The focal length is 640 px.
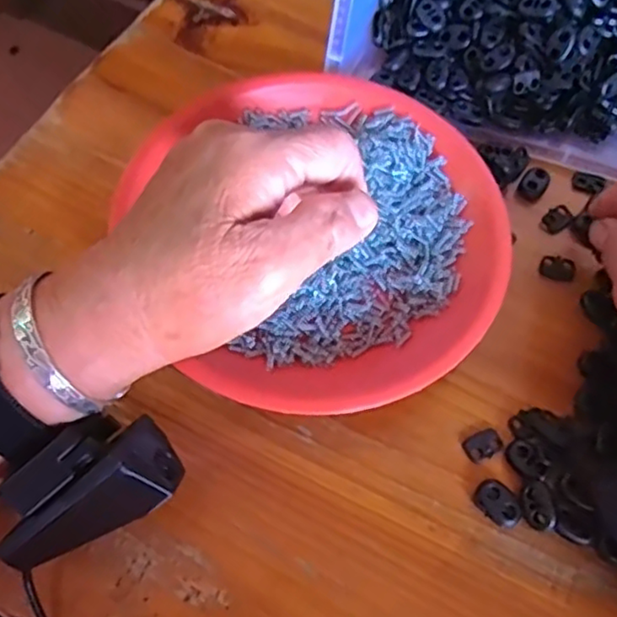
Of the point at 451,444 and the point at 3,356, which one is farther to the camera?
the point at 451,444

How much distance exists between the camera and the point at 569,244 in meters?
0.360

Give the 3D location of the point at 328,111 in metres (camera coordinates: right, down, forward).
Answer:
(0.011, -0.112, 0.364)

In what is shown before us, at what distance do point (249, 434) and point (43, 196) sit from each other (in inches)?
6.94

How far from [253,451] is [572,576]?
15.1 centimetres

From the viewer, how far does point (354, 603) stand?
0.273 m

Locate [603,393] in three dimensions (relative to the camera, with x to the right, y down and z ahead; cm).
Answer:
(14.4, 4.1, 31.3)

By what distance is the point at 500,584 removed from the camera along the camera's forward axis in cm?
27.8

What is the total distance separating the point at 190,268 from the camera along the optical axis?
0.678 feet

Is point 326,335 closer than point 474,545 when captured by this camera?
No

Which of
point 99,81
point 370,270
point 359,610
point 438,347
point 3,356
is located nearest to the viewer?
point 3,356

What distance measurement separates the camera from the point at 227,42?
1.356 ft

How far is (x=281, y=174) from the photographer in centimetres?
21.9

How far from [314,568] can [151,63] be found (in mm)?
307

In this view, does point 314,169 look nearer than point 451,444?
Yes

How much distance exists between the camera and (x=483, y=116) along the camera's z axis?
0.374m

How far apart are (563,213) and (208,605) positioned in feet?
0.895

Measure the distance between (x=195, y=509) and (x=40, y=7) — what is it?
1558mm

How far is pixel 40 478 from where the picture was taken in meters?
0.223

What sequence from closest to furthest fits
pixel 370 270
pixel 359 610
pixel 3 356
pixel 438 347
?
pixel 3 356 < pixel 359 610 < pixel 438 347 < pixel 370 270

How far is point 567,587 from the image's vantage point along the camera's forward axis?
0.278 meters

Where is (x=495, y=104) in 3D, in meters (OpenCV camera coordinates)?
(0.109, -0.118, 0.372)

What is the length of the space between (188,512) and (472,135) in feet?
0.853
